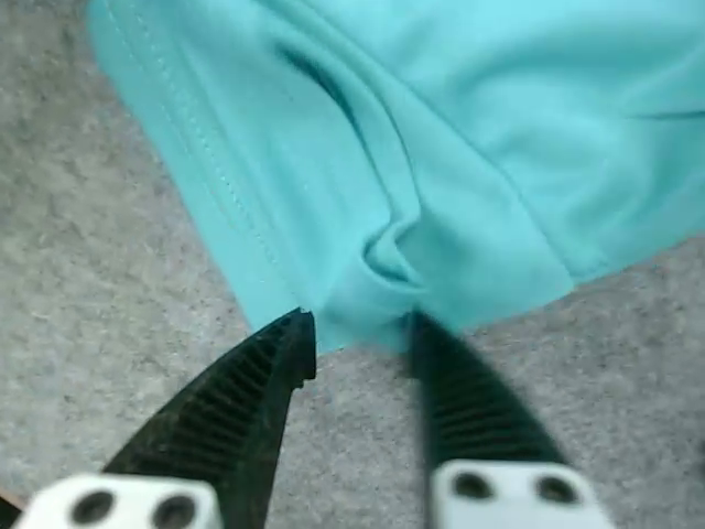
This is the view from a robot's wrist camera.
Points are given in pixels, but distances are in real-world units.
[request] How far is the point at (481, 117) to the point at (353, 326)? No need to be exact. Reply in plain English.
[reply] Estimated: 7 centimeters.
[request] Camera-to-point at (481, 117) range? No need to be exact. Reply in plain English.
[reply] It's roughly 12 centimeters from the lens.
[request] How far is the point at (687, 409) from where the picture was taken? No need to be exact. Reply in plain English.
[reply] 16 centimeters, roughly.
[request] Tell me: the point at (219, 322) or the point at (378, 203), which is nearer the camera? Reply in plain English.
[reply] Should be the point at (378, 203).
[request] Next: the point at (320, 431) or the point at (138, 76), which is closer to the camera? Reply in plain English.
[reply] Looks like the point at (138, 76).
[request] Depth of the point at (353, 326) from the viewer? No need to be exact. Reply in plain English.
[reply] Approximately 15 centimeters.
